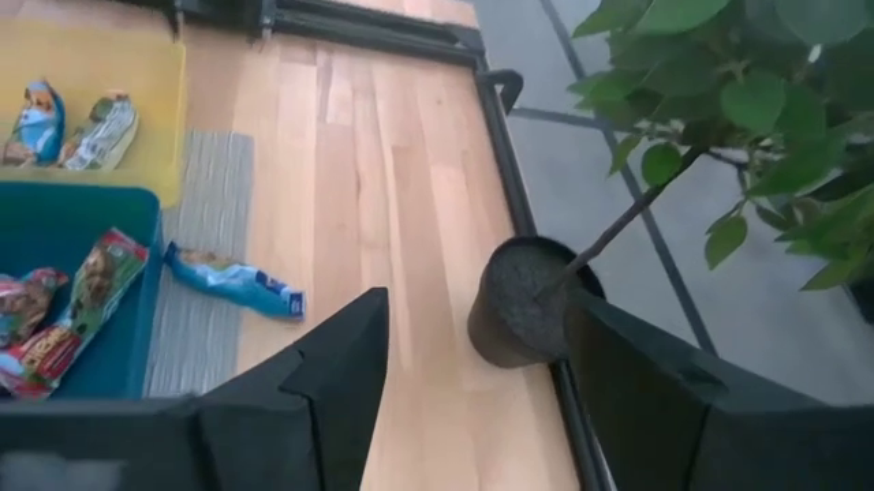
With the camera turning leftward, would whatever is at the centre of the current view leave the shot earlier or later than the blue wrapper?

earlier

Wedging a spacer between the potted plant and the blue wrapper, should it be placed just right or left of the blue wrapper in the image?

right

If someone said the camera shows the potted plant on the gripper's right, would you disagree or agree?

agree

